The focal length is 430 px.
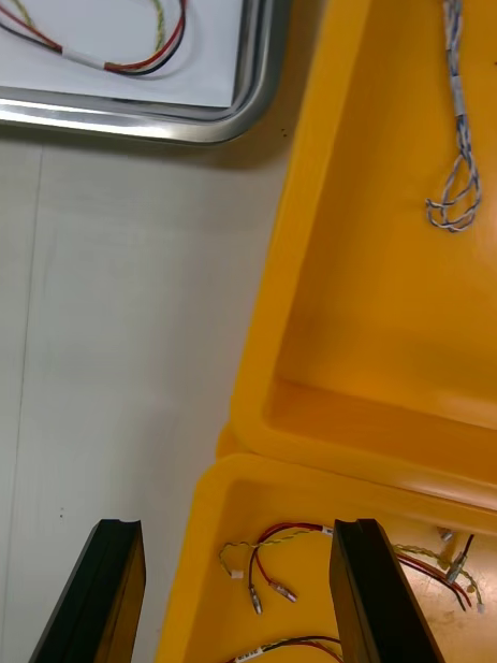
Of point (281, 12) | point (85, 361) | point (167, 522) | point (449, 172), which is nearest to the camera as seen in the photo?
point (281, 12)

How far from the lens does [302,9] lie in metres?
0.224

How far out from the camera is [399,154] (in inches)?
9.34

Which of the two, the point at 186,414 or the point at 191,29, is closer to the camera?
the point at 191,29

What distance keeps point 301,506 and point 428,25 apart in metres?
0.296

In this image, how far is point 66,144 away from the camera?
0.245 m

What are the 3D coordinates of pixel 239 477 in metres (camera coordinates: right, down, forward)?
(-0.004, 0.074, 0.215)

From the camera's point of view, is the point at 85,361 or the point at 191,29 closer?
the point at 191,29

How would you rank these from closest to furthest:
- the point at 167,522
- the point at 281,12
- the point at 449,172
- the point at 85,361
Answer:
1. the point at 281,12
2. the point at 449,172
3. the point at 85,361
4. the point at 167,522

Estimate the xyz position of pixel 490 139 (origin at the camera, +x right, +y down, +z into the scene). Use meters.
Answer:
(0.133, -0.106, 0.233)

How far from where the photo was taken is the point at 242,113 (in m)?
0.218

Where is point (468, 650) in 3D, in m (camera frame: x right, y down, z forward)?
(0.159, 0.231, 0.310)

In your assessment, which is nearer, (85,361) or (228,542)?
(85,361)

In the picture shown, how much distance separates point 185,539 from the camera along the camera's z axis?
226 mm

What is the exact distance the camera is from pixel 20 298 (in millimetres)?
267

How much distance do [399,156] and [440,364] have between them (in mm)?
127

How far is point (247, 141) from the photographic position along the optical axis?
24.1 cm

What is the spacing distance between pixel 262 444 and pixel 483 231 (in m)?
0.175

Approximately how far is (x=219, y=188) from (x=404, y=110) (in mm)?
111

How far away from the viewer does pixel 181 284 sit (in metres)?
0.262

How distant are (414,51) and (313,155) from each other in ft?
0.347

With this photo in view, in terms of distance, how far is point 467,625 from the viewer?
1.003 feet

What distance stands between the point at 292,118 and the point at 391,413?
183 millimetres
